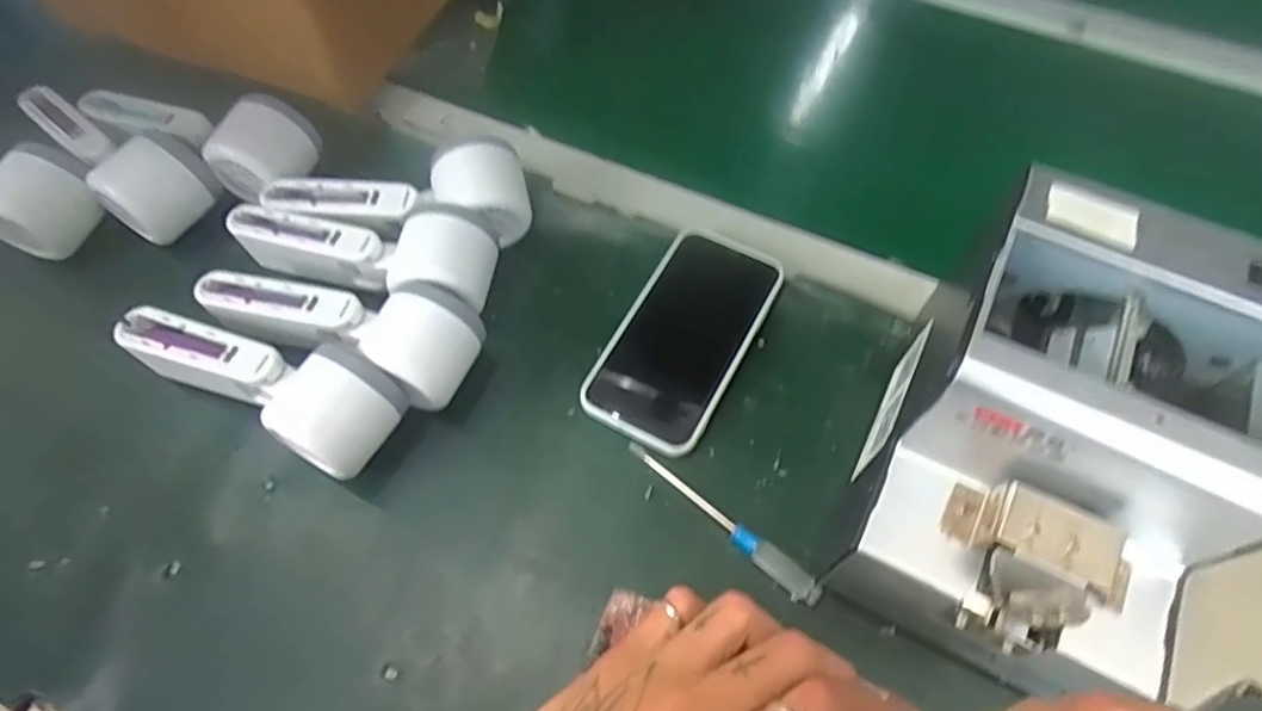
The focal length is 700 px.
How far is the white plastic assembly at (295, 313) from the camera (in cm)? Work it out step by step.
Edges: (208, 273), (463, 382)
Real size across the view ≈ 16.3 cm
Size in pixels = √((463 - 208)² + (382 - 273)²) = 277 px
Depth = focal length · real size / size in pixels = 700 · 16.3 / 277 = 41.2 cm
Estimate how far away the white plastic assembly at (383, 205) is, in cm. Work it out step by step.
Edges: (263, 187), (531, 222)
Real size across the view ≈ 17.8 cm
Size in pixels = √((531 - 263)² + (222 - 187)²) = 270 px
Depth = focal length · real size / size in pixels = 700 · 17.8 / 270 = 46.1 cm
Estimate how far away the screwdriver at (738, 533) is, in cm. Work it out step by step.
Edges: (633, 442), (812, 606)
Real size across the view ≈ 13.1 cm
Size in pixels = √((812 - 633)² + (606 - 442)²) = 243 px
Depth = focal length · real size / size in pixels = 700 · 13.1 / 243 = 37.7 cm
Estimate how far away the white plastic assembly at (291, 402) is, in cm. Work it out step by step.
Edges: (131, 308), (375, 453)
Real size across the view ≈ 16.0 cm
Size in pixels = √((375 - 131)² + (453 - 308)²) = 284 px
Depth = focal length · real size / size in pixels = 700 · 16.0 / 284 = 39.4 cm
